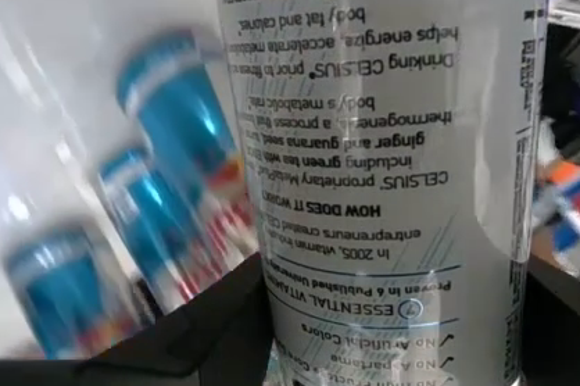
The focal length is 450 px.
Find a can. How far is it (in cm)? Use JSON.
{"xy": [373, 118], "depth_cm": 6.1}
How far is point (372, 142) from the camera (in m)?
0.06
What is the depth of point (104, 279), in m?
0.24
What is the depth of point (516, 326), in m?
0.08
